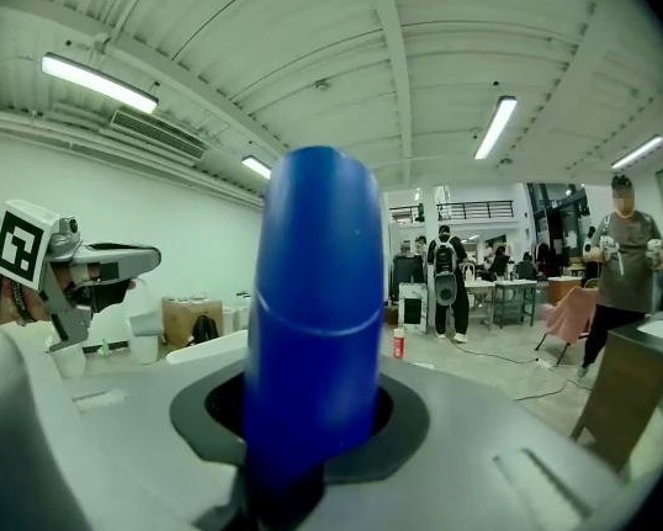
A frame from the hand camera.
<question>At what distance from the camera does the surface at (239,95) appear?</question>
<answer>1.29 m</answer>
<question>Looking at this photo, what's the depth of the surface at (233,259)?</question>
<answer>3.31 m</answer>
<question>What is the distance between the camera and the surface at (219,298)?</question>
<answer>3.02 m</answer>
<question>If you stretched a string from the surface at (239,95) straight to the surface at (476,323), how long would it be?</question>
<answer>4.72 m</answer>
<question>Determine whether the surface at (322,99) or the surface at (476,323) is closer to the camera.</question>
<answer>The surface at (322,99)</answer>
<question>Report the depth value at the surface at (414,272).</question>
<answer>3.47 m</answer>
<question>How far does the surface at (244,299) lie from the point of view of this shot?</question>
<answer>3.24 m</answer>
